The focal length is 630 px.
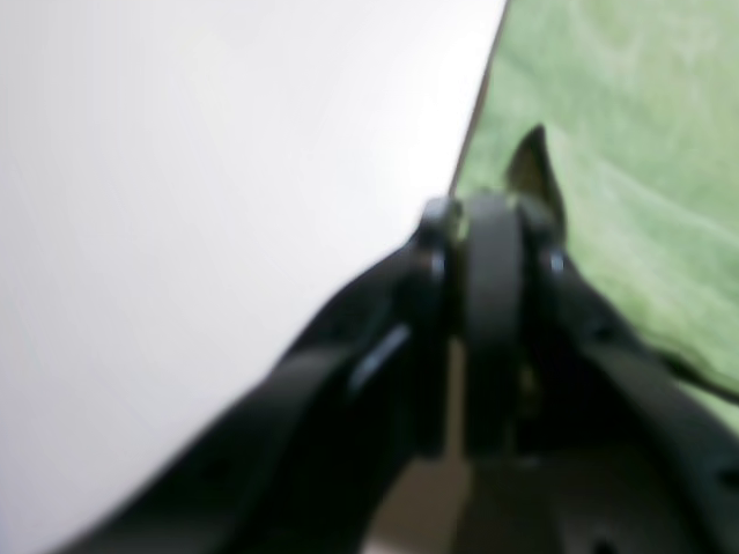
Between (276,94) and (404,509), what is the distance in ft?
0.408

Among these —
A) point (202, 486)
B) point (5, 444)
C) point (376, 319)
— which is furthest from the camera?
point (5, 444)

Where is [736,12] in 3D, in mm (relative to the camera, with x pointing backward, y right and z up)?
(-211, 134, 97)

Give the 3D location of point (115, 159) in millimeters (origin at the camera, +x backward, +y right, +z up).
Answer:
(-186, -68, 32)

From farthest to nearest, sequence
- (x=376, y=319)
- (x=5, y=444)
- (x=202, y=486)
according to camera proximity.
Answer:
(x=5, y=444) → (x=376, y=319) → (x=202, y=486)

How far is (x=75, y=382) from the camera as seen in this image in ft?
0.555

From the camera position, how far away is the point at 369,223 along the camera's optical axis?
0.607 feet

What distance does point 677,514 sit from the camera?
58mm

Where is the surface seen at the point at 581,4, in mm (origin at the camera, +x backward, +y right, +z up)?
(-208, 73, 94)

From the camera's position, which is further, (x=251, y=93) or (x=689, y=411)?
(x=251, y=93)

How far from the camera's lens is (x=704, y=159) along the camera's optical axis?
192mm

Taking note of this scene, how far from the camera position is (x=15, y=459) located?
164mm

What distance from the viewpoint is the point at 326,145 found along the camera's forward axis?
0.191m

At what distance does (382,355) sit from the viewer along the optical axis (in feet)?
0.281

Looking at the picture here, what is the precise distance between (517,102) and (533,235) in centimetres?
10.4

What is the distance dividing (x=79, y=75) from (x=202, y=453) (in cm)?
15.8

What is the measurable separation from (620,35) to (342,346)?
0.174 metres

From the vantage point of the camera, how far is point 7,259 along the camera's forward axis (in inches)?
6.95

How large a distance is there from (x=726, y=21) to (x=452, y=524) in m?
0.196

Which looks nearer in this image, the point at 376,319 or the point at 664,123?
the point at 376,319

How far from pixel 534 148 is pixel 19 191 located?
143 mm

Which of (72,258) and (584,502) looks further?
(72,258)

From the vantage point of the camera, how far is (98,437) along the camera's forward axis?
0.166m
